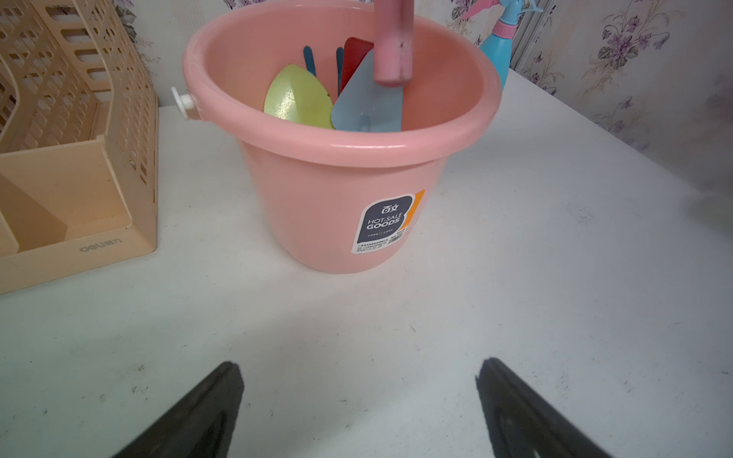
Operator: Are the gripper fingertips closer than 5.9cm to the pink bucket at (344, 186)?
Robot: No.
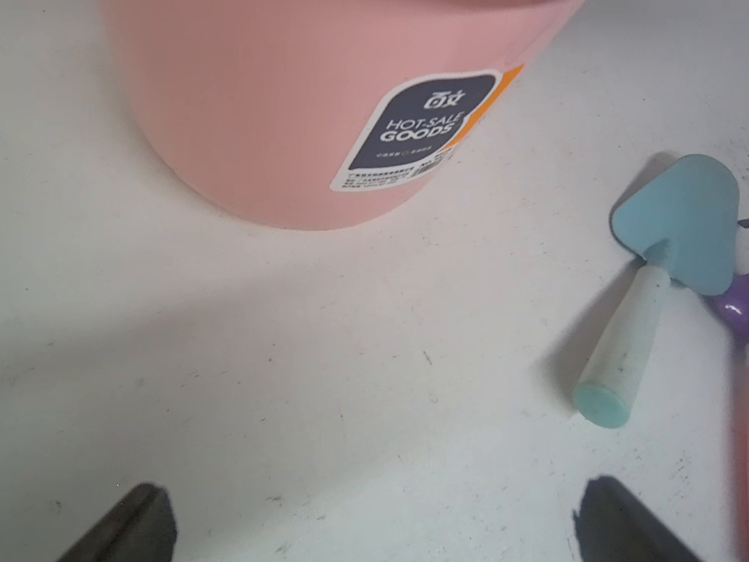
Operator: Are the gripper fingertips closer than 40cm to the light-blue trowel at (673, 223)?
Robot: Yes.
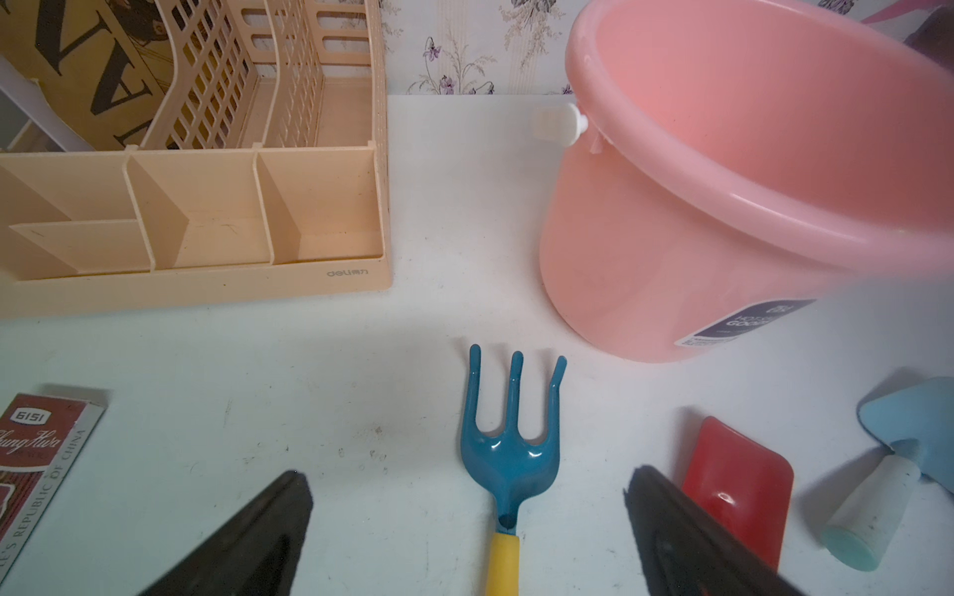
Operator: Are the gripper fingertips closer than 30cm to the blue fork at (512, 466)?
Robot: Yes.
